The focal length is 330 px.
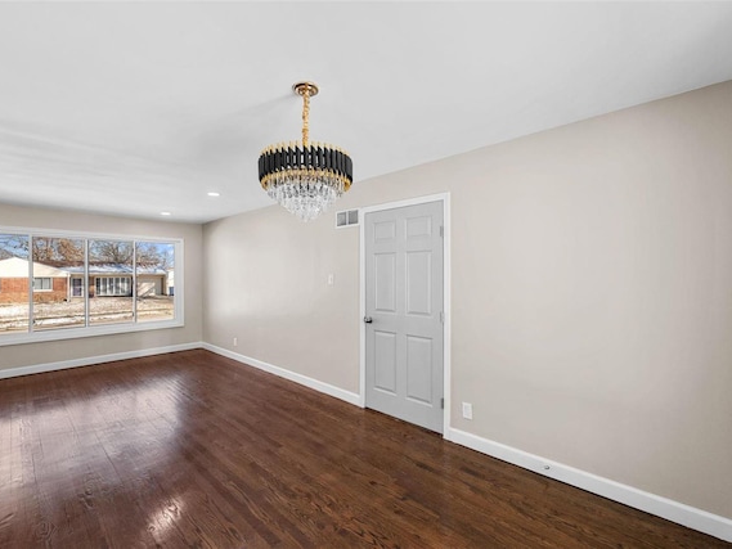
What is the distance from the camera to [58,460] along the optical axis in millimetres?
2596

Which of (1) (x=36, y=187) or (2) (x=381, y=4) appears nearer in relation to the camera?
(2) (x=381, y=4)

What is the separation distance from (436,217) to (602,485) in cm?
227

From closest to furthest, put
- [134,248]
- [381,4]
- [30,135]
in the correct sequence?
[381,4] < [30,135] < [134,248]

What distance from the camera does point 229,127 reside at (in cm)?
235

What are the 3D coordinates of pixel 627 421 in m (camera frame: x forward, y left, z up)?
(2.12, -1.65, -0.93)

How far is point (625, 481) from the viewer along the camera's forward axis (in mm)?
2119

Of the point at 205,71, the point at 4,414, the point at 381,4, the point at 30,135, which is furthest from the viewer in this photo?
the point at 4,414

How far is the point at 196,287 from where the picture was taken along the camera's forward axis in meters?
6.58

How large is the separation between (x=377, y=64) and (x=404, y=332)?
7.64 feet

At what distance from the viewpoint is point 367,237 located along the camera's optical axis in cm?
360

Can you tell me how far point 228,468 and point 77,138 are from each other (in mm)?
2750

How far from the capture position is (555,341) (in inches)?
94.6

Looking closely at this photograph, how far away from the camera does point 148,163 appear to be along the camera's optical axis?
3.07 meters

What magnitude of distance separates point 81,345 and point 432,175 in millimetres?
6004

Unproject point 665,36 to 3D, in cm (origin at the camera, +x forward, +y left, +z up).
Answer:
(150, -134, 107)

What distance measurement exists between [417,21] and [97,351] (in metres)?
6.60

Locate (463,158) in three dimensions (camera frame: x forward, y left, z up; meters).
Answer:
(2.88, -0.85, 1.00)

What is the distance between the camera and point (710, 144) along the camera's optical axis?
1884 millimetres

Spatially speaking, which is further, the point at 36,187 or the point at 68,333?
the point at 68,333

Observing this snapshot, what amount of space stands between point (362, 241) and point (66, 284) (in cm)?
502

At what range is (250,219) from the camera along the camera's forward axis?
17.6 ft

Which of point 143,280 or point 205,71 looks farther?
point 143,280
